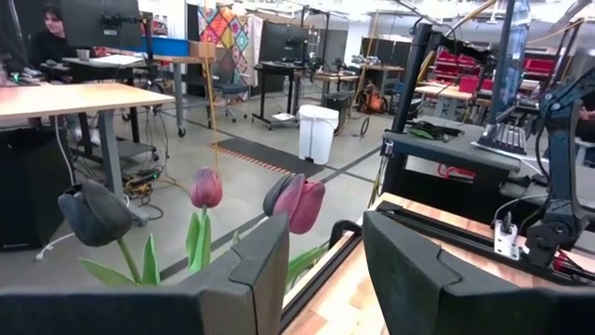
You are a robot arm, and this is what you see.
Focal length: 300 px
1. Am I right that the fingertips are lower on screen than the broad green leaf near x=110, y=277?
no
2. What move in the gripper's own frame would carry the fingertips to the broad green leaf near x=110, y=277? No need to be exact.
left: 14 cm, down: 9 cm, forward: 7 cm
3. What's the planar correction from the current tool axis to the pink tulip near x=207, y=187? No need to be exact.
left: 11 cm, down: 7 cm
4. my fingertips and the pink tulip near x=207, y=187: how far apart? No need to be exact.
23 cm
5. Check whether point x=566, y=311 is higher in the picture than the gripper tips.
no
